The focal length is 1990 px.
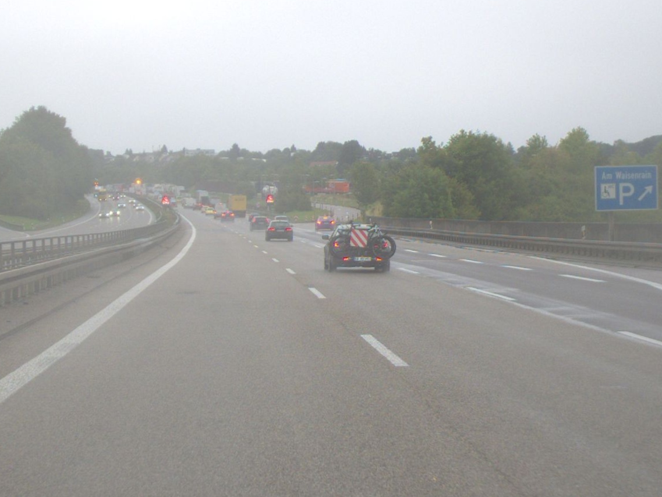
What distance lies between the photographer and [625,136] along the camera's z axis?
78203 millimetres

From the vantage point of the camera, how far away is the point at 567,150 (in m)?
78.4

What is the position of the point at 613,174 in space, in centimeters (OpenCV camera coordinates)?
(1099, -285, 7791)

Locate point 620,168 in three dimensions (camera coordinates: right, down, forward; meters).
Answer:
(11.28, -3.08, 78.09)

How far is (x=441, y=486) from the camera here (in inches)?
464

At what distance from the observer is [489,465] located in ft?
42.2

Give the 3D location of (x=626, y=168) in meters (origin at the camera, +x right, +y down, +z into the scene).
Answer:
(11.50, -3.10, 78.17)

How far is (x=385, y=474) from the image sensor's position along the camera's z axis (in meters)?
12.3

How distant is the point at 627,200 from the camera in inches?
3078

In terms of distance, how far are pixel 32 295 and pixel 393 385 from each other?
17.9 metres

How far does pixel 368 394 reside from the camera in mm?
18302

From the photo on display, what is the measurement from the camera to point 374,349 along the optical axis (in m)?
24.6

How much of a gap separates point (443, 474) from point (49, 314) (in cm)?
1946

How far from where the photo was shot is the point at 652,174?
257ft
